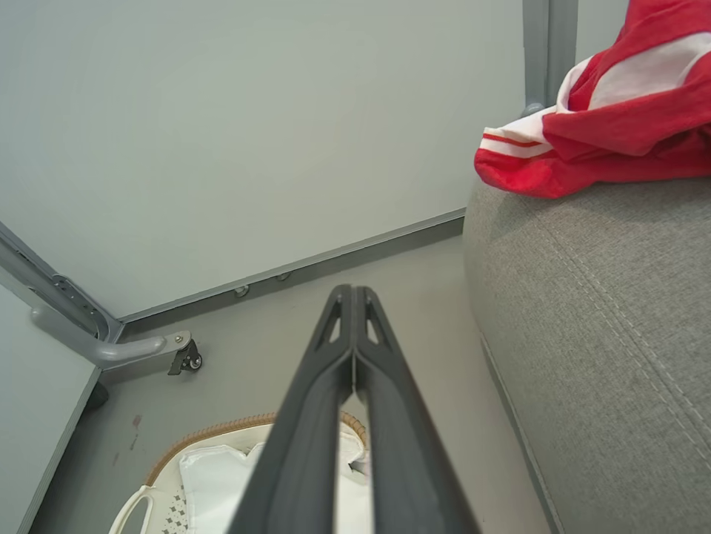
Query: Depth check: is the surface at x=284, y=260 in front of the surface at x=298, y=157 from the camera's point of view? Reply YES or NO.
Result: NO
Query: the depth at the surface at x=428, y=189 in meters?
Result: 0.692 metres
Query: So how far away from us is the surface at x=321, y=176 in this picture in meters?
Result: 0.653 metres
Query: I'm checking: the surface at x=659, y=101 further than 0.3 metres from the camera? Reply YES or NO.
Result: NO
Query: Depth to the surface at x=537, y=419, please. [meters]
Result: 0.289 metres
